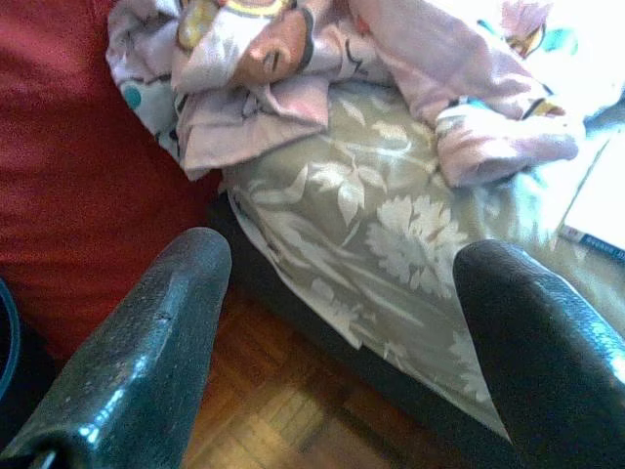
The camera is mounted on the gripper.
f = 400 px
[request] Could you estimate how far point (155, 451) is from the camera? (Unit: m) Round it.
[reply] 0.06 m or so.
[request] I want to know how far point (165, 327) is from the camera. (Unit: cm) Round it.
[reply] Close to 6 cm.
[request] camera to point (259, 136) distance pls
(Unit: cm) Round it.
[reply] 45 cm.
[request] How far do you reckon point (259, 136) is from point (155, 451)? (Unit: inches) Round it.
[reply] That's roughly 16 in.
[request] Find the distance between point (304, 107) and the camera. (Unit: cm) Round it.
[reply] About 43 cm from the camera.
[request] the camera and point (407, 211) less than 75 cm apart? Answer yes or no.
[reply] yes
